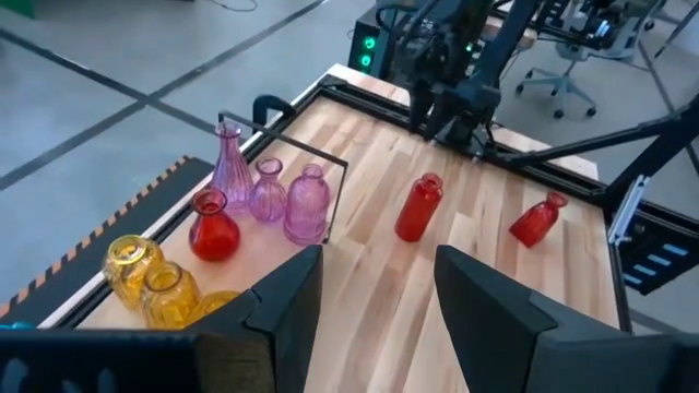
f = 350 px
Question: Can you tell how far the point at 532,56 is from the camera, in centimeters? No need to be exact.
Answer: 363 centimeters.

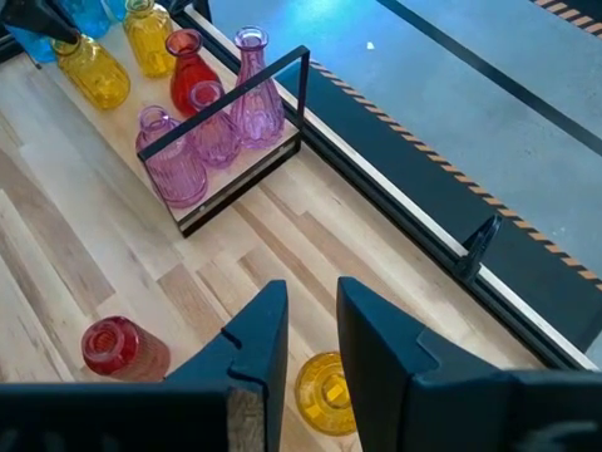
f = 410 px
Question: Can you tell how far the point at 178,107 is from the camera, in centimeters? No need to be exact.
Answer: 52 centimeters.

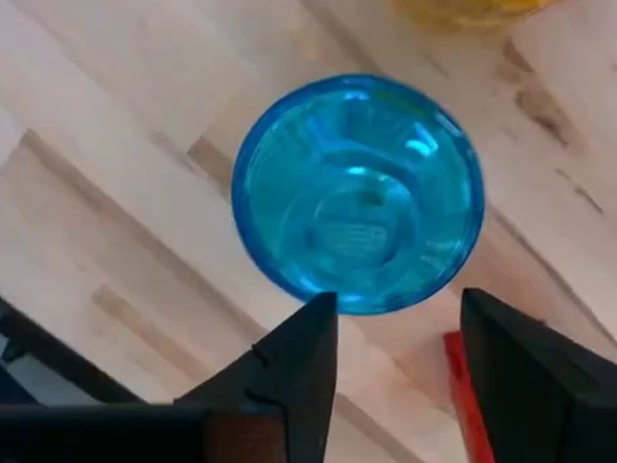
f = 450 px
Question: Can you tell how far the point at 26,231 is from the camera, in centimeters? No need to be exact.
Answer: 24 centimeters.

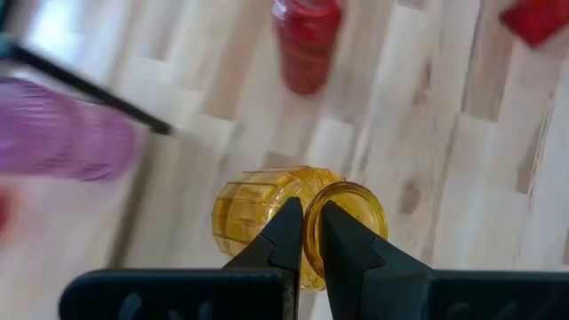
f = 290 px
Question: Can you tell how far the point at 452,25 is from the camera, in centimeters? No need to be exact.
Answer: 30 centimeters.

